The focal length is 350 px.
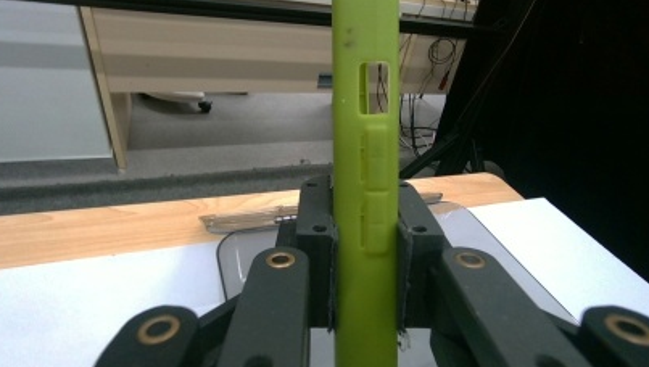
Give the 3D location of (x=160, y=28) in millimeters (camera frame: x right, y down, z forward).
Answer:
(-541, -511, 1136)

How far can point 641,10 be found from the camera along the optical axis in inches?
40.55

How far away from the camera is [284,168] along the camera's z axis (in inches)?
62.43

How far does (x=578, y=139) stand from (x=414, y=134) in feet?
2.803

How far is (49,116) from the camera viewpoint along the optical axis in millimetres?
1173

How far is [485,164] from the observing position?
1.546m

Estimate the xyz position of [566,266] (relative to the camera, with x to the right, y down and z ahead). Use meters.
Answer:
(0.298, 0.103, 0.432)

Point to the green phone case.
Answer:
(367, 177)

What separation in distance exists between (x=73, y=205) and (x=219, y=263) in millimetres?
1275

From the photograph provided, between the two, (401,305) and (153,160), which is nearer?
(401,305)

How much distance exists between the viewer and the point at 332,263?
81 millimetres

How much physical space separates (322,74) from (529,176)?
951 mm

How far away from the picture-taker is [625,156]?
43.43 inches

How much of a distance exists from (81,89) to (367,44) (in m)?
1.384

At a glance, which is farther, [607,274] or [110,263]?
[607,274]

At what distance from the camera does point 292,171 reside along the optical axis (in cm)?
158.0

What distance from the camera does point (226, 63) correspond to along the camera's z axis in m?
1.286

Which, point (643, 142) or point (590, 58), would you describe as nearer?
point (643, 142)
